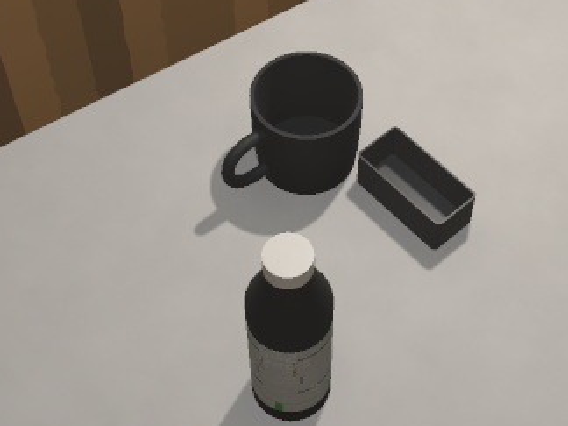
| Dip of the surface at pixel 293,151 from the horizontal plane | 89° |
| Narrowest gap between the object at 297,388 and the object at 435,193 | 12.3 cm |
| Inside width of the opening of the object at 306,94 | 7.7 cm |
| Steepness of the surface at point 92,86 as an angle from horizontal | 90° |
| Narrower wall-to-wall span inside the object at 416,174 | 3.8 cm |
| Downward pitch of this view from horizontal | 57° |
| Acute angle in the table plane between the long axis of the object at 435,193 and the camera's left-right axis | 49° |
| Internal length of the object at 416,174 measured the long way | 8.4 cm |
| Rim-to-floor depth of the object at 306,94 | 7.2 cm |
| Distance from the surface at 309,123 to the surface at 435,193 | 11.8 cm |
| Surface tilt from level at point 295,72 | 89° |
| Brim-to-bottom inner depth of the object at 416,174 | 3.3 cm |
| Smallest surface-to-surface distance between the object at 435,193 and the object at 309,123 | 0.5 cm |
